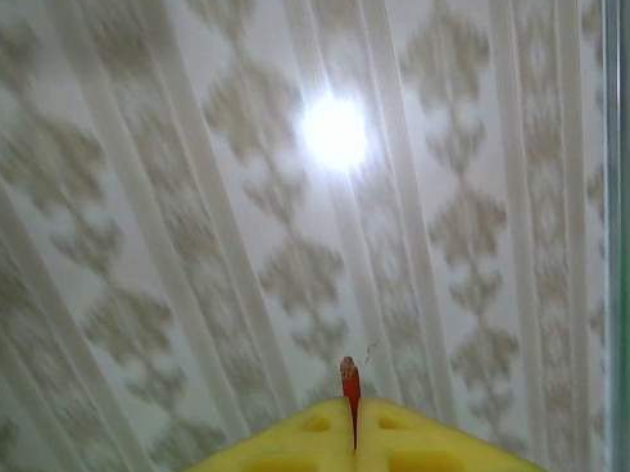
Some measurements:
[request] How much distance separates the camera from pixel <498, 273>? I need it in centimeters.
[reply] 42.8
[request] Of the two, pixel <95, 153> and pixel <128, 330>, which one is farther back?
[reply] pixel <128, 330>
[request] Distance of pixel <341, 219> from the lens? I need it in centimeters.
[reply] 39.1
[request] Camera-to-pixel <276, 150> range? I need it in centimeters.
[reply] 36.4
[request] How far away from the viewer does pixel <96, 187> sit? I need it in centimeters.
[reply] 35.8
